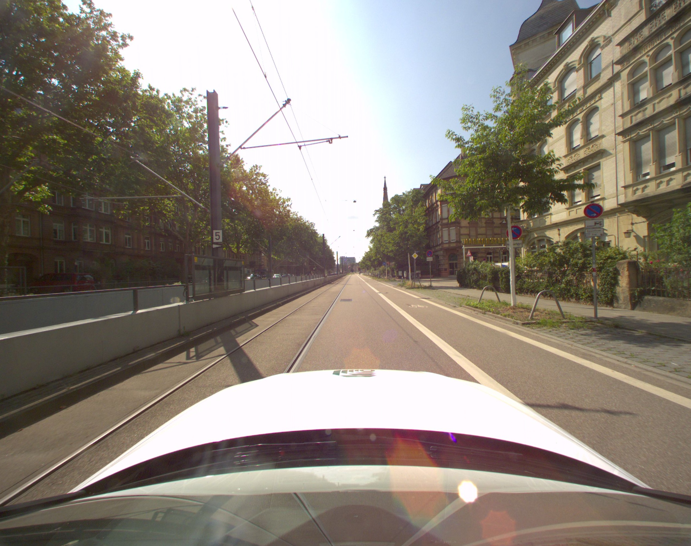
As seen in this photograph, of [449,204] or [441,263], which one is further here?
[441,263]

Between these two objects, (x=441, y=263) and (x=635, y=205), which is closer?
(x=635, y=205)

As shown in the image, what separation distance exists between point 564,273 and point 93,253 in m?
44.5

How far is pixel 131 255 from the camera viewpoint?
122ft

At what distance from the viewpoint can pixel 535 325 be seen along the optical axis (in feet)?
22.1

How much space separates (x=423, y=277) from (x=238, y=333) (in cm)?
3826

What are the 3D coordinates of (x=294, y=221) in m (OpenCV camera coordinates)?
(-16.68, -14.80, 77.08)

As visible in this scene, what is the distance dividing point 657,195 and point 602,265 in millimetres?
6081

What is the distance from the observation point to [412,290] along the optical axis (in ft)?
67.5

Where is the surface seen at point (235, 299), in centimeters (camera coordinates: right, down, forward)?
(-394, 95, 889)

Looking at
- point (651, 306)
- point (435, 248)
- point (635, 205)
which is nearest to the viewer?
point (651, 306)

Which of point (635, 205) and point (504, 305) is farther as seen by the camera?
point (635, 205)

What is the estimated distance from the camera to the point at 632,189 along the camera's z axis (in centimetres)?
1256

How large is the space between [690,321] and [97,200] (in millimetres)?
16487

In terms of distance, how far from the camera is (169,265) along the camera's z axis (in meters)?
36.7

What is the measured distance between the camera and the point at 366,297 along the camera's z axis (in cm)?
1529

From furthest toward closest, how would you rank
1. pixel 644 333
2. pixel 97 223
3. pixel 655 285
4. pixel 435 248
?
pixel 435 248 → pixel 97 223 → pixel 655 285 → pixel 644 333

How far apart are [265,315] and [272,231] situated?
40590mm

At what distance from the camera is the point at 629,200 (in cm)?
1272

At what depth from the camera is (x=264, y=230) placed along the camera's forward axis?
46030mm

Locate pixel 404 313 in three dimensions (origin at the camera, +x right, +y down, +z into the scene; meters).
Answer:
(1.93, 1.50, 9.25)

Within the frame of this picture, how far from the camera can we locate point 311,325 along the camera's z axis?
24.2 ft

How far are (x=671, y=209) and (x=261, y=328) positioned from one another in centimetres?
1816
